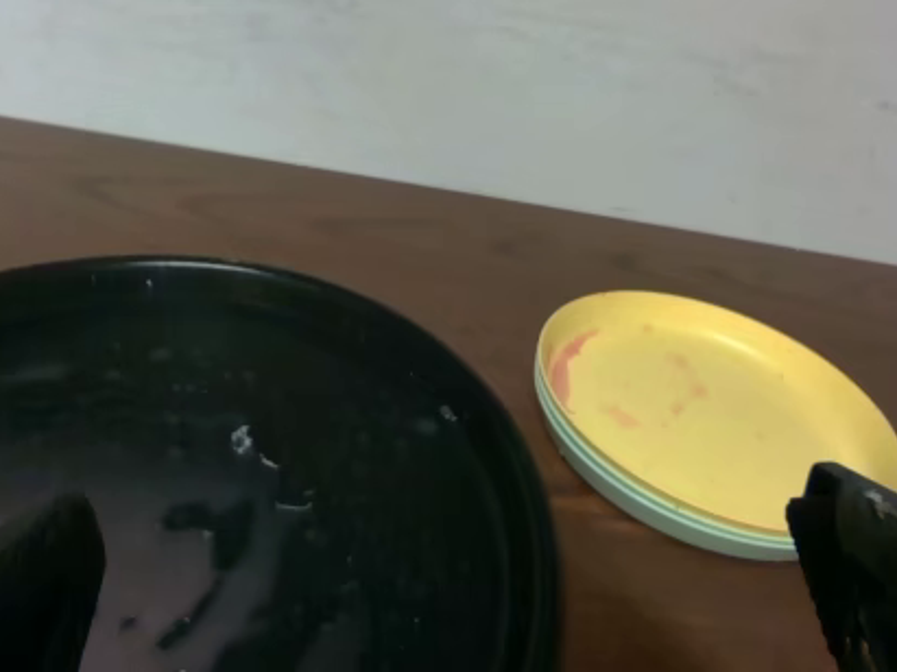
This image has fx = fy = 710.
Input: Are my finger tips less than 6 inches off from the yellow plate at (699, 398)?
Output: no
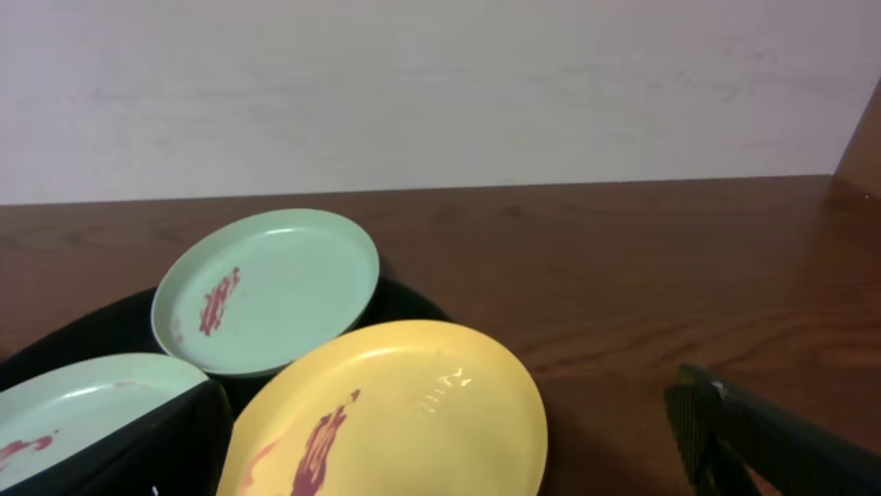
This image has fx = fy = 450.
Input: Are my finger tips less than 6 inches off from the yellow plate at (402, 414)?
Output: no
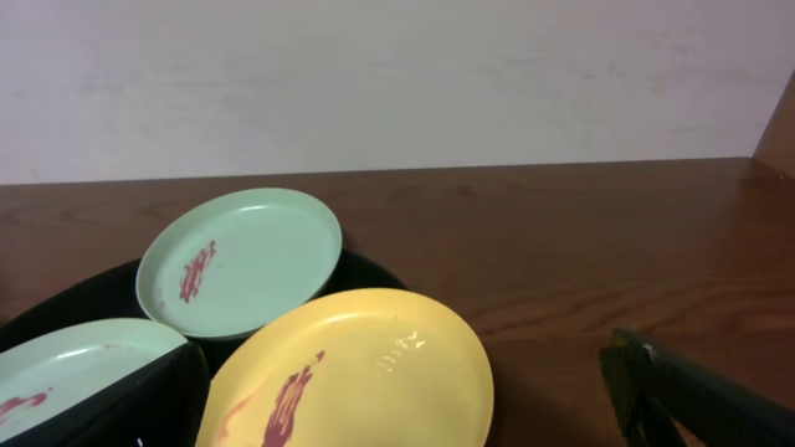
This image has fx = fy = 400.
Input: Are my finger tips less than 10 inches off from the yellow plate at (363, 373)?
Output: yes
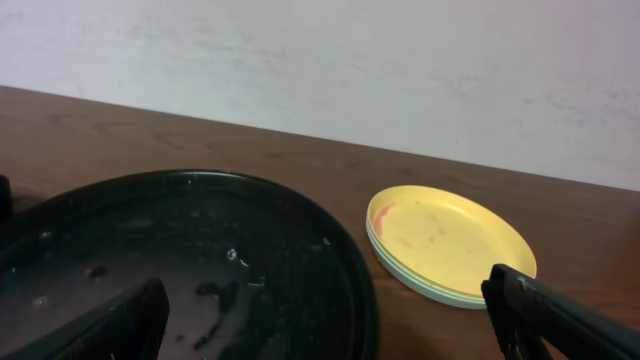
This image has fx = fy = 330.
Input: Are my finger tips less than 8 inches off from the yellow plate at (441, 234)?
Output: no
